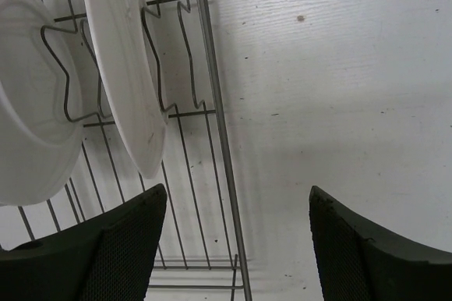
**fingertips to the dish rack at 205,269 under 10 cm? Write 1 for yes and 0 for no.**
0

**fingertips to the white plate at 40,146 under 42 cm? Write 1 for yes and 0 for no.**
1

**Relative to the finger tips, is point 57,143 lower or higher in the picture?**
higher

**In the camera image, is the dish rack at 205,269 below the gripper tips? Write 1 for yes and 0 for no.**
1

